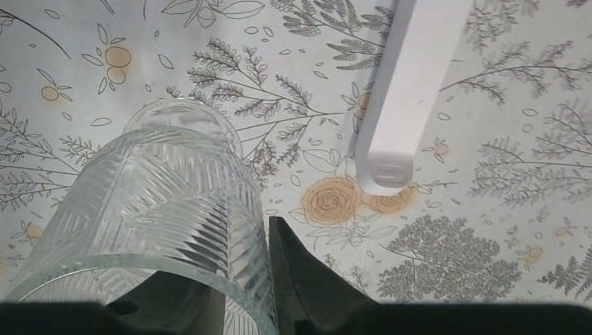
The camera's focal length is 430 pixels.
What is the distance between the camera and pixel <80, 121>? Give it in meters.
0.226m

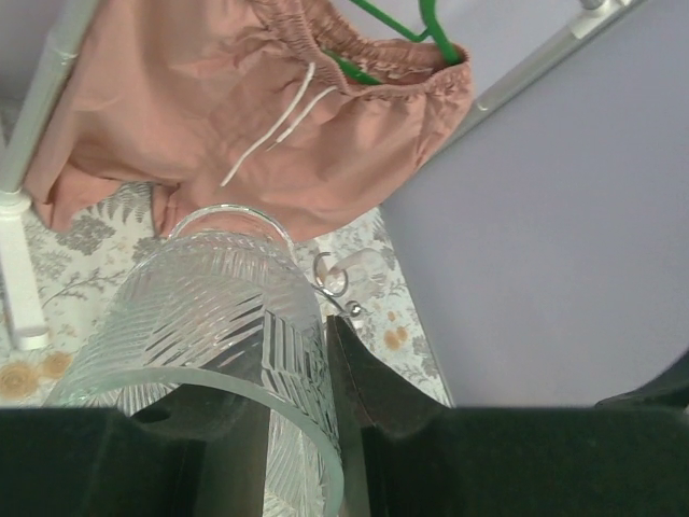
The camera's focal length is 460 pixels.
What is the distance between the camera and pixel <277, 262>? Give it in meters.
0.141m

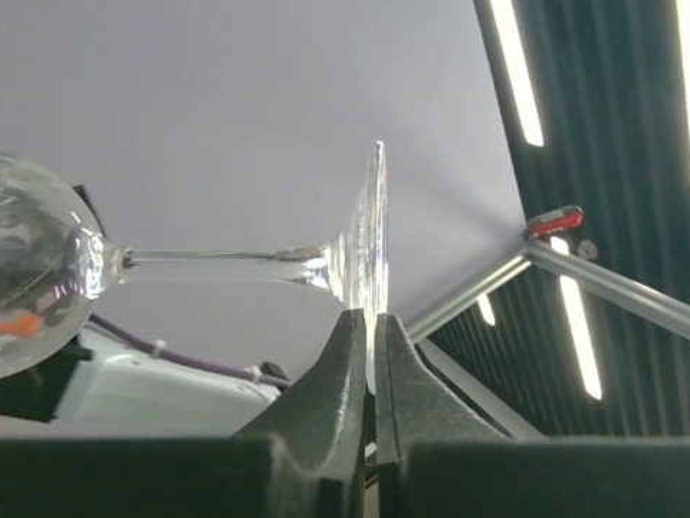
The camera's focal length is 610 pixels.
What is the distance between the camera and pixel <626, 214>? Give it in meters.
2.729m

